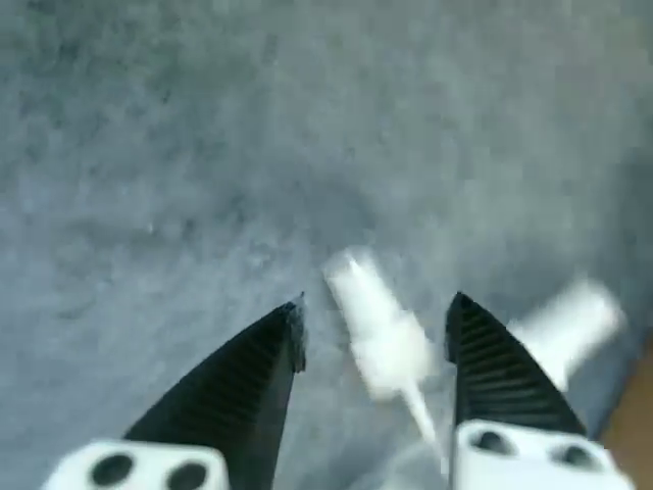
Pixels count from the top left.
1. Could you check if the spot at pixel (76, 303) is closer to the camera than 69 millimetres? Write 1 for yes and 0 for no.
0
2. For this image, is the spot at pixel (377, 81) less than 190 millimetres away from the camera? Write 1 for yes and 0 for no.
1
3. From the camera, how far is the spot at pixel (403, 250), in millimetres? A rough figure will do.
It's about 145 millimetres away.
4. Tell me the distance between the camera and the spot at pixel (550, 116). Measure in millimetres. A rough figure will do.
That's 145 millimetres.
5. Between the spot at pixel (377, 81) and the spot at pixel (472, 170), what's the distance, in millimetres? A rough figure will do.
Close to 41 millimetres.
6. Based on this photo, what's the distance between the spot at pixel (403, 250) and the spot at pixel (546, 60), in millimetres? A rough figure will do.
~74 millimetres
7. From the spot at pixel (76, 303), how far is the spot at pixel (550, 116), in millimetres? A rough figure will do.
About 161 millimetres.
